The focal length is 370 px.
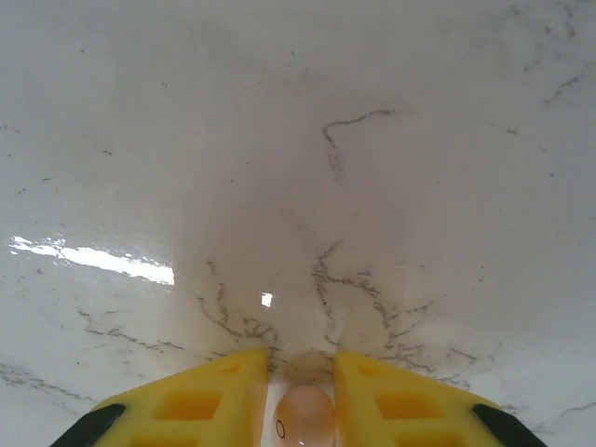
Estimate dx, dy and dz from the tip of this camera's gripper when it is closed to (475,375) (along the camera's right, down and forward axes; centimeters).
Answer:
(4.5, 0.5, 0.2)

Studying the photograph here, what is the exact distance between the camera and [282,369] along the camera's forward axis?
92mm

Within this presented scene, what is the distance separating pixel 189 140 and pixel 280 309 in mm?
42

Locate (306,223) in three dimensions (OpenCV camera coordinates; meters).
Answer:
(0.001, 0.000, 0.074)

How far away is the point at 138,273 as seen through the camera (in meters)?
0.078

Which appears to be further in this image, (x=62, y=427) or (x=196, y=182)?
(x=62, y=427)

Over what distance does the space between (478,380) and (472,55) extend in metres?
0.080

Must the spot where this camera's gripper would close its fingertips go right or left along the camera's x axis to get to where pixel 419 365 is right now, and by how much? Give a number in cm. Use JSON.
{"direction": "right", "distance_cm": 3.0}

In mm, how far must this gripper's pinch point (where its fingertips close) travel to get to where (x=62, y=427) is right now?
69

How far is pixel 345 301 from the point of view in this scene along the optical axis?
8.3cm

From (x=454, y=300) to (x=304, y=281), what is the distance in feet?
0.117

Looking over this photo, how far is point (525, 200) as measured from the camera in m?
0.074

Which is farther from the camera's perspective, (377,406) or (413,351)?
(413,351)

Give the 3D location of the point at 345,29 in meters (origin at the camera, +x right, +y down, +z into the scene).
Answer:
(0.007, -0.032, 0.059)

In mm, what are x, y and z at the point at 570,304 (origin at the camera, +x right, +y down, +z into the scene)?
(65, 19, 86)

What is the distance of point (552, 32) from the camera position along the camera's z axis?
0.199ft

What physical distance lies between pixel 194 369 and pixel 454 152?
0.070 m

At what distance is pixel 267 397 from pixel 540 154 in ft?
0.280

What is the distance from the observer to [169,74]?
0.062 metres

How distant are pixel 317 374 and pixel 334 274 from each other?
3.1 centimetres

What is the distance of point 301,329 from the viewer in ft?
0.283

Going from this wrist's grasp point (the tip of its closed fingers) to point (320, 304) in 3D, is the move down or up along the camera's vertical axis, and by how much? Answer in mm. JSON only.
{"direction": "up", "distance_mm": 17}

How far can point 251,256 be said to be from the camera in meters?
0.077

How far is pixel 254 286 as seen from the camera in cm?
8.1
